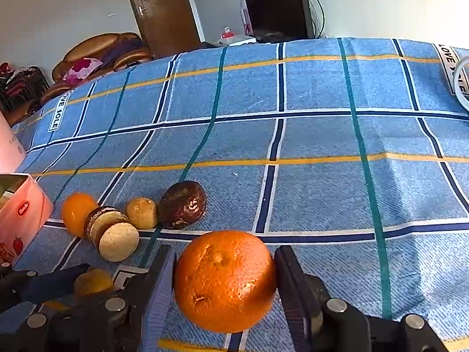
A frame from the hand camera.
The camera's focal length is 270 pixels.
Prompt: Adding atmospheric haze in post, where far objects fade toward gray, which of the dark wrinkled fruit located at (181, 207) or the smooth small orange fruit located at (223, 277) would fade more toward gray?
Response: the dark wrinkled fruit

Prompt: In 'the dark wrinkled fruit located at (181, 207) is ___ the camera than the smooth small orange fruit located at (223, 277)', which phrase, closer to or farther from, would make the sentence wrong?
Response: closer to

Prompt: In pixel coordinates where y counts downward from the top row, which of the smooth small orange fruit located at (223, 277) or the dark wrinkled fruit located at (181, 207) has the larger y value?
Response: the smooth small orange fruit

